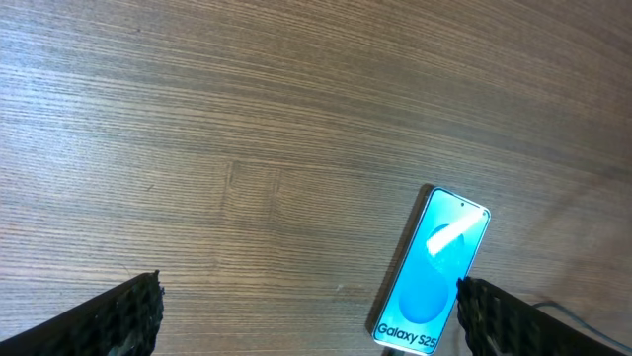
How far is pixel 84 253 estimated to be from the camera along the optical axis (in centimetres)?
21.6

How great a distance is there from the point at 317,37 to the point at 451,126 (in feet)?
0.464

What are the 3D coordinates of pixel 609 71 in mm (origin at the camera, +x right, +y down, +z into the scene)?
(309, -113, 334)

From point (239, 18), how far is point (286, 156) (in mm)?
106

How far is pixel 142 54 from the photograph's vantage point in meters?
0.215

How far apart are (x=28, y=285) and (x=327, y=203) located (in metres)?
0.212

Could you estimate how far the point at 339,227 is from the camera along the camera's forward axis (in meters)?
0.266

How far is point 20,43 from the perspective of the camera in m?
0.197

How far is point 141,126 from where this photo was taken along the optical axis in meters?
0.219

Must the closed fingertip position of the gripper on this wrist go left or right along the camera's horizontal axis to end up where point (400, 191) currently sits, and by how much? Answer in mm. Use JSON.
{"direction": "right", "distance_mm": 74}

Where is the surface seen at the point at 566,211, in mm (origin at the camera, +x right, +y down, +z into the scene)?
(264, 34, 335)

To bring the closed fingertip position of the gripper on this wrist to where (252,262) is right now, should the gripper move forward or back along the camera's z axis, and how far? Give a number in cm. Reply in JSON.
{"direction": "forward", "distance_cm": 15.3}

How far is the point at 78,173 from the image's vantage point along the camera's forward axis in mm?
211

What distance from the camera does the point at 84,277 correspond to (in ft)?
0.713

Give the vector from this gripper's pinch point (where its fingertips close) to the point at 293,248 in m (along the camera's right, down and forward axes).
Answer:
(-0.017, 0.022, 0.162)

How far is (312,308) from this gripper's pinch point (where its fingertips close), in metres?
0.186

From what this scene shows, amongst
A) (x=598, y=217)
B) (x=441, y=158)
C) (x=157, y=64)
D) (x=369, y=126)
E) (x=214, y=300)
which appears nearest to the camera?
(x=157, y=64)

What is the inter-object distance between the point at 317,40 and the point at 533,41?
0.216 m

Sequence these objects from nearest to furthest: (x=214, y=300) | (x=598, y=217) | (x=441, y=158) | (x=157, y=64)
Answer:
1. (x=157, y=64)
2. (x=214, y=300)
3. (x=441, y=158)
4. (x=598, y=217)

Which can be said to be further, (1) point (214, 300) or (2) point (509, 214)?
(2) point (509, 214)

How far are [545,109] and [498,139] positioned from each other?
0.065 meters

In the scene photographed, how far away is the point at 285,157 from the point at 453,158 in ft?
0.506

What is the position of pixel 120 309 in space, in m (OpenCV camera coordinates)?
(-0.048, 0.032, 0.078)

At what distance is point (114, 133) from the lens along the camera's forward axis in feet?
0.706

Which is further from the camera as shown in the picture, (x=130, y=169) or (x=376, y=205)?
(x=376, y=205)

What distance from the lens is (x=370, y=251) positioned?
0.276 metres

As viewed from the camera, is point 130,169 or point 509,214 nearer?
point 130,169
